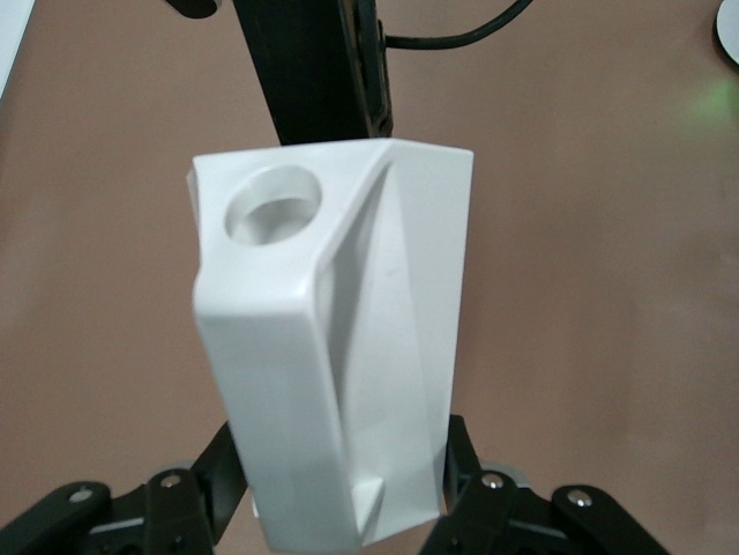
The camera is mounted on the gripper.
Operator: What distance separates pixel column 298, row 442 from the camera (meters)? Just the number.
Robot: 0.096
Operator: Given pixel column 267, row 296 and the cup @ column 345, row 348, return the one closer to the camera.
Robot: pixel column 267, row 296
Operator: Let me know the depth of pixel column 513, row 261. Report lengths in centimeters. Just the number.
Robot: 57.8
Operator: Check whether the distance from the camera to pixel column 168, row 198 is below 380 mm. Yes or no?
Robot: no
